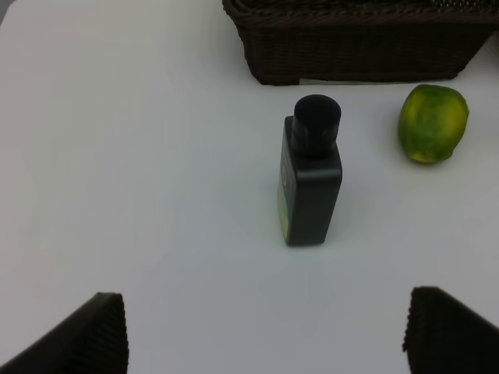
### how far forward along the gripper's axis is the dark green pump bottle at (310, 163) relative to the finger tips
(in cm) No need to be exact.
21 cm

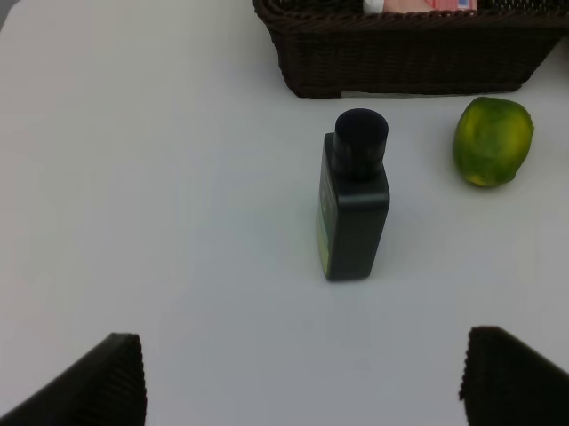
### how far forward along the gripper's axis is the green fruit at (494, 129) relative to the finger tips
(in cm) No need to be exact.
33 cm

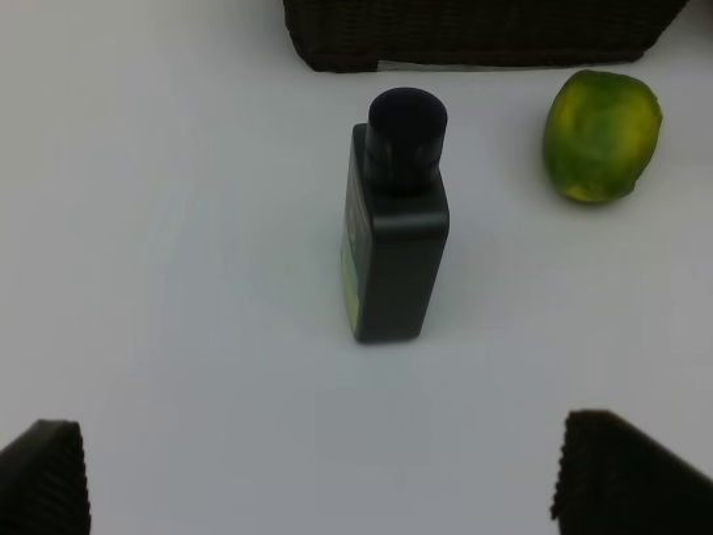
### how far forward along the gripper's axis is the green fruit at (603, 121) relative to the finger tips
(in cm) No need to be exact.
32 cm

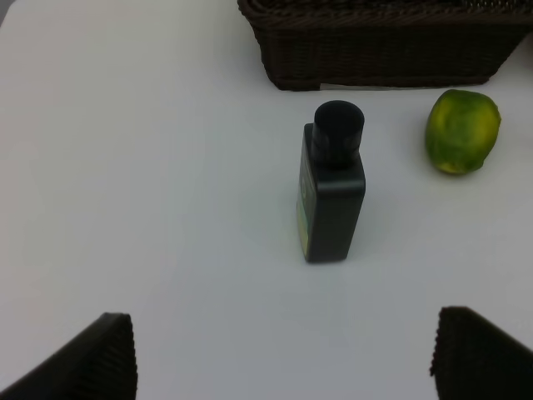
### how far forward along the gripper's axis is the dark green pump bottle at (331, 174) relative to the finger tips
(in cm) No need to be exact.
21 cm

